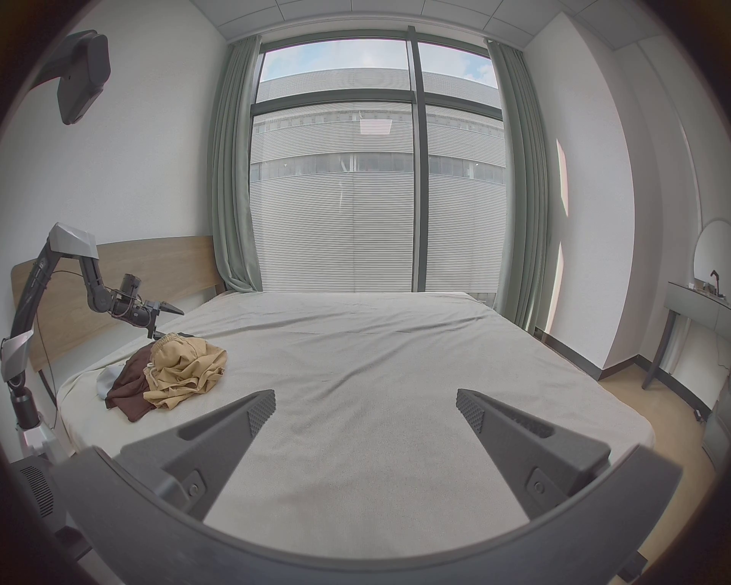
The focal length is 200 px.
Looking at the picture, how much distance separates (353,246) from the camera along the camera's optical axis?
1.550 metres

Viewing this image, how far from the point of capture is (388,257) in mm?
1574

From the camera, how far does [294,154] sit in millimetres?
1357

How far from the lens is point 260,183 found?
1406 mm

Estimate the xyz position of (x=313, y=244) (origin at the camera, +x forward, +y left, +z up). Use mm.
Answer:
(1540, 421, 390)

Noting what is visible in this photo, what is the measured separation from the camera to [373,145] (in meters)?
1.354

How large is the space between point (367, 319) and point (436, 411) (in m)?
0.607

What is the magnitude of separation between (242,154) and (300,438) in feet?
5.889

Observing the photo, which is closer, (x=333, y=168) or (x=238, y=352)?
(x=238, y=352)

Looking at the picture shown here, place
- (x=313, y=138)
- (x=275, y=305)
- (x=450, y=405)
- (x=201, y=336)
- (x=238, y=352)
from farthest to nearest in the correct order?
1. (x=313, y=138)
2. (x=275, y=305)
3. (x=201, y=336)
4. (x=238, y=352)
5. (x=450, y=405)

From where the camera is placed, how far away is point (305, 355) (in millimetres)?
655

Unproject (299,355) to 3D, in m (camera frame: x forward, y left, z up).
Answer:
(0.651, 0.232, -0.218)

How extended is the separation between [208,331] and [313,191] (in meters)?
1.240

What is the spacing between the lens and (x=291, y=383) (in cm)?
51.1

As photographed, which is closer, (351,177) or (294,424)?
(294,424)

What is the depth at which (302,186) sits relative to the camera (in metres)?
1.427

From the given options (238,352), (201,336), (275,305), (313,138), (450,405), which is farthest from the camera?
(313,138)

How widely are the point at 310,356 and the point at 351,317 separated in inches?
15.39

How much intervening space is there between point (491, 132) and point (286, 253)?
6.725 feet

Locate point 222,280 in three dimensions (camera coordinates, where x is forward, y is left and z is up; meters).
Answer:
(1.400, 1.170, 0.100)

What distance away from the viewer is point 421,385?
504mm

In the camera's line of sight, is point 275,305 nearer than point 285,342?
No

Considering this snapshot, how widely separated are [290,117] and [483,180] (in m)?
1.690
